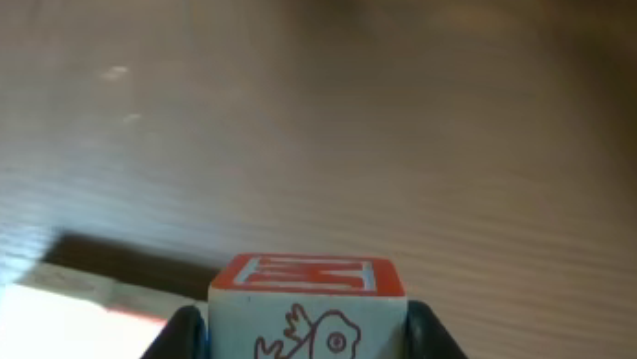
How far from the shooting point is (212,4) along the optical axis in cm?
23.9

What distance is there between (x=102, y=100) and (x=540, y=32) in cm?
19.1

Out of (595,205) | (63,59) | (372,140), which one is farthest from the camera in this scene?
(595,205)

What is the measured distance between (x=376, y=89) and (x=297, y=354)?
0.183m

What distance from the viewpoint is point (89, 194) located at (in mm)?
236

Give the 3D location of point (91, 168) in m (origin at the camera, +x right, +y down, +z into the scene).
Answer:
(-0.091, -0.005, 0.236)

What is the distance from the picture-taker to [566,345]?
279 mm

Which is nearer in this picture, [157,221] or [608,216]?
[157,221]

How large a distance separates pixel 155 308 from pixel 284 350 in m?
0.175

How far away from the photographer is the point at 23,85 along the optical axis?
0.228m

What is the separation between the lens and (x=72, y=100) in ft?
0.762

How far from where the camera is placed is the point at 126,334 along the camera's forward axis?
9.58 inches

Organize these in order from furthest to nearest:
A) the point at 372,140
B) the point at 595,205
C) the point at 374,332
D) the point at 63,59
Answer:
the point at 595,205
the point at 372,140
the point at 63,59
the point at 374,332

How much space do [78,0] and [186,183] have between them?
0.278 feet

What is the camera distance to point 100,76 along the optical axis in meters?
0.233

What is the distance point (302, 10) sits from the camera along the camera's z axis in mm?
245

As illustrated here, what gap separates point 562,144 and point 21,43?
233mm

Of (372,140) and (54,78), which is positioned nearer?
(54,78)

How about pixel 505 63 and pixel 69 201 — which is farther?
pixel 505 63

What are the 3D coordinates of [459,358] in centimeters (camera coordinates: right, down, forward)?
(1.8, 2.3, 7.9)

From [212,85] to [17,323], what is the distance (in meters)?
0.122

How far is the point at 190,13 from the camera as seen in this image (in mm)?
238

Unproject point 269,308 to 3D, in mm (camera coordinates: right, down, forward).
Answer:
(-7, 18, 84)
